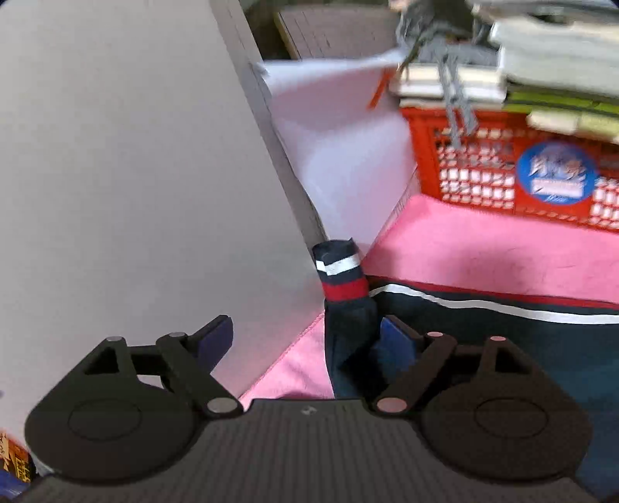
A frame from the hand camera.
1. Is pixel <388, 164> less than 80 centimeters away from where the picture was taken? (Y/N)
Y.
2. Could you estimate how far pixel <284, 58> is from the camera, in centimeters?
The camera sees pixel <284, 58> at a depth of 23.3 centimeters.
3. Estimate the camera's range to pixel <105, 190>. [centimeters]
Relative to the camera, pixel <105, 190> sits at a depth of 12.8 centimeters.
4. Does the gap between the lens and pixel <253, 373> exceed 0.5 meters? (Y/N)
N.
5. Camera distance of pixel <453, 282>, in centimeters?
The distance between the lens and pixel <453, 282> is 24.2 centimeters.
